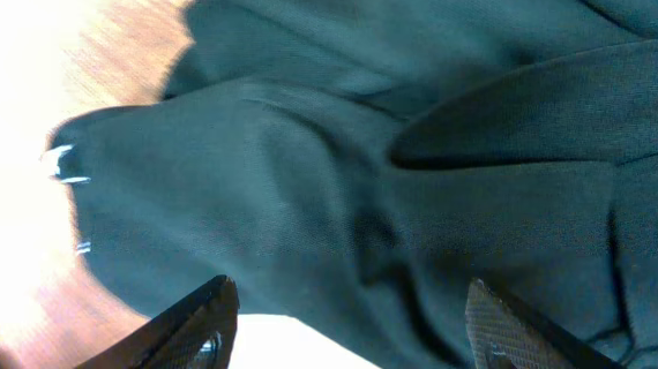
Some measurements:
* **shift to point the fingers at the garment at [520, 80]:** Right 2.3 inches; up 1.7 inches.
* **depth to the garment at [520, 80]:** 5.1 inches.
